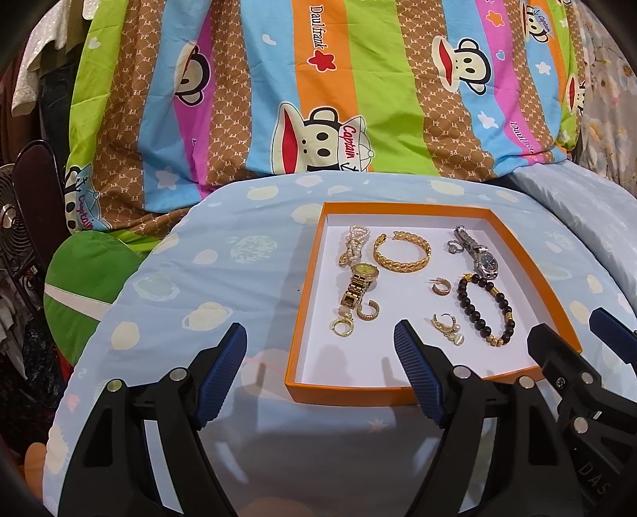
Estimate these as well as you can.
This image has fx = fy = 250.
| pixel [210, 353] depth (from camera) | 3.2in |
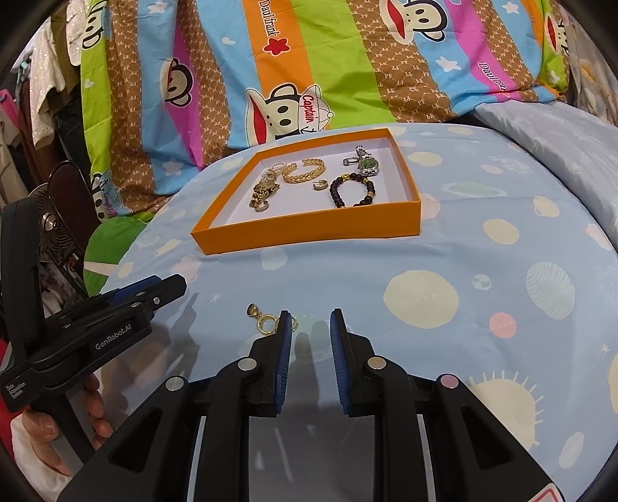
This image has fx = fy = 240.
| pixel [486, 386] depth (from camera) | 3.4in |
